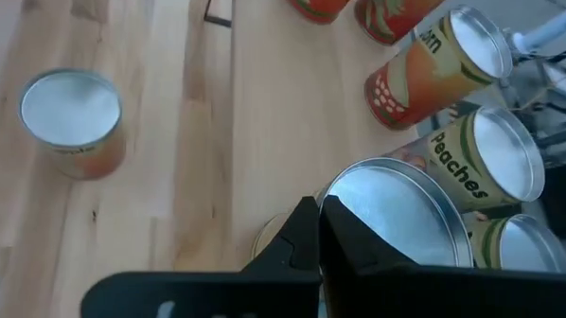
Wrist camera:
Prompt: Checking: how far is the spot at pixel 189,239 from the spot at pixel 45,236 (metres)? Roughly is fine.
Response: Looks like 0.13 m.

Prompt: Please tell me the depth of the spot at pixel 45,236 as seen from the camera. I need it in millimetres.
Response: Looks like 281 mm.

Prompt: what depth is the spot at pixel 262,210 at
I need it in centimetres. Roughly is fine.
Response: That's 22 cm.

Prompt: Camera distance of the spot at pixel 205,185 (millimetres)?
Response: Its depth is about 360 mm.

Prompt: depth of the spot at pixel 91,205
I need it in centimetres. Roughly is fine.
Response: That's 30 cm.

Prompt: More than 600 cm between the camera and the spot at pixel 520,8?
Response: no

